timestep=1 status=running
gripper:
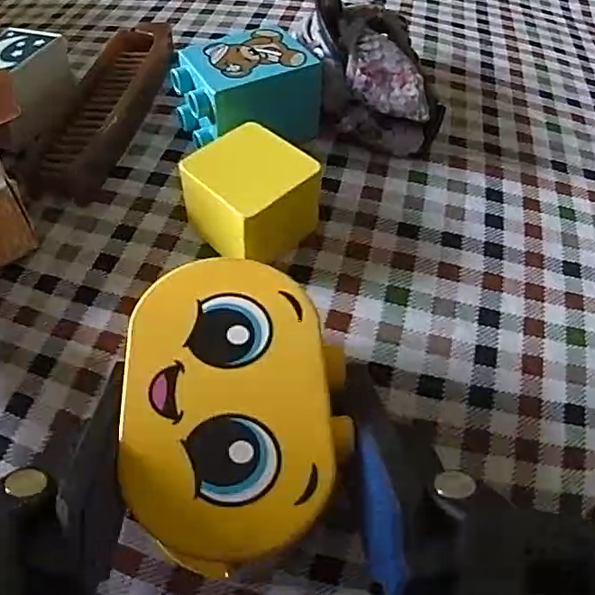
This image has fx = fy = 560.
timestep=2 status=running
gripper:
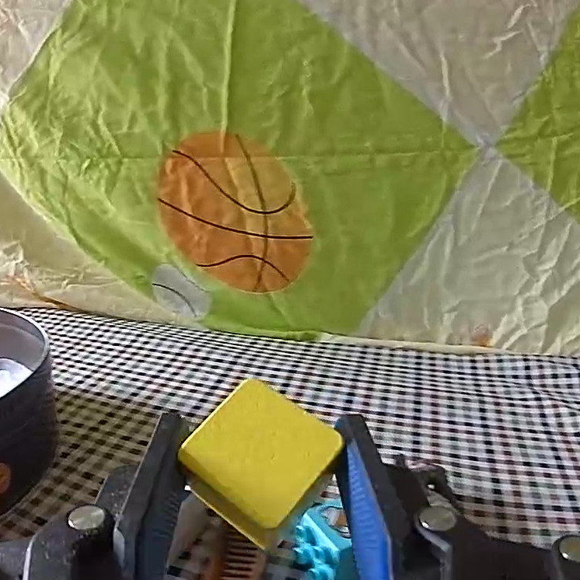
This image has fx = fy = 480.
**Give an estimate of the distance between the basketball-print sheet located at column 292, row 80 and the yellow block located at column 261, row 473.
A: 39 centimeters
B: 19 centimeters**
A

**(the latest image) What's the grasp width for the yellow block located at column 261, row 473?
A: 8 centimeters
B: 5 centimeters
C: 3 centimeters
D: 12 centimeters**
C

